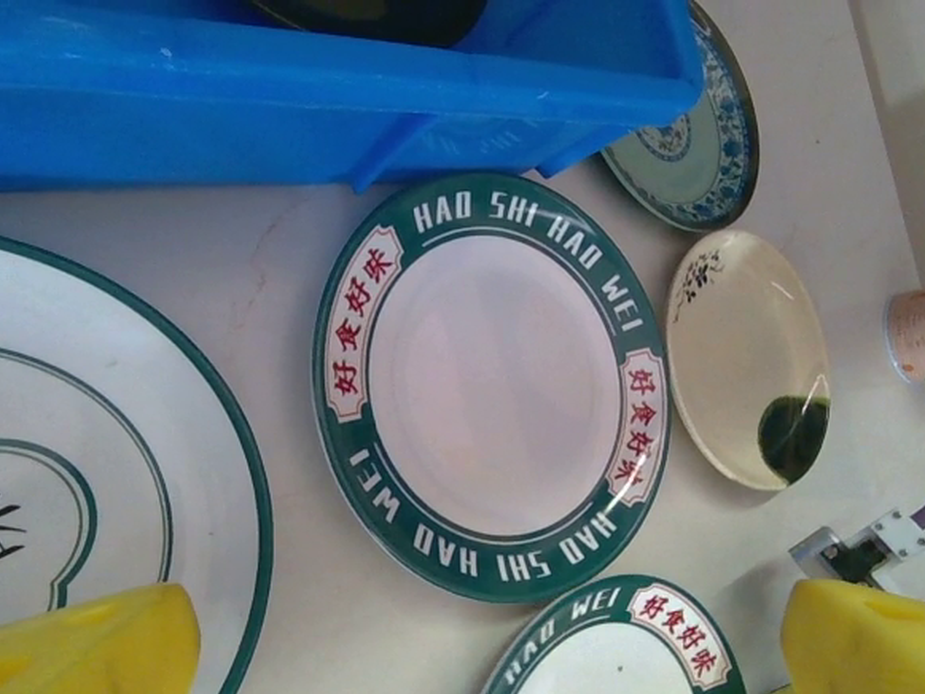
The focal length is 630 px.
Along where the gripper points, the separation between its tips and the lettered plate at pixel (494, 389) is 175 mm.
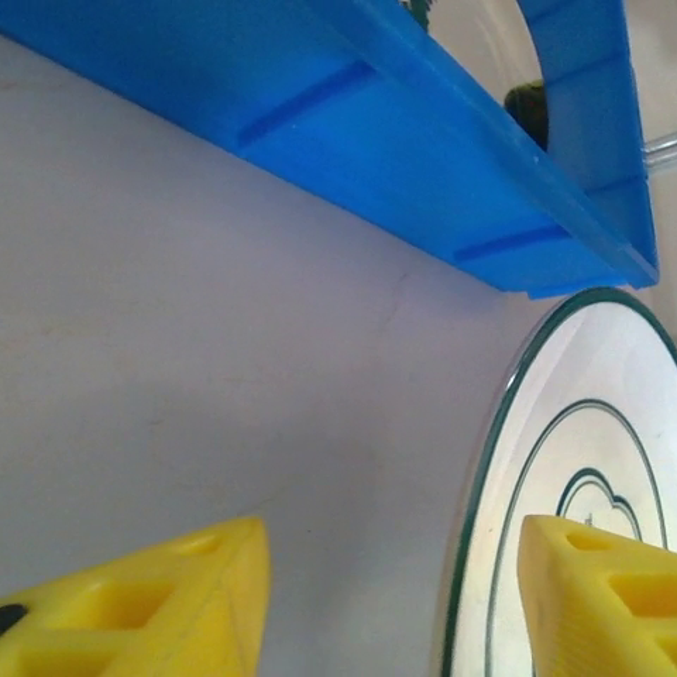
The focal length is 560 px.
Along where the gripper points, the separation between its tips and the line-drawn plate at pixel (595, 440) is 58 mm.
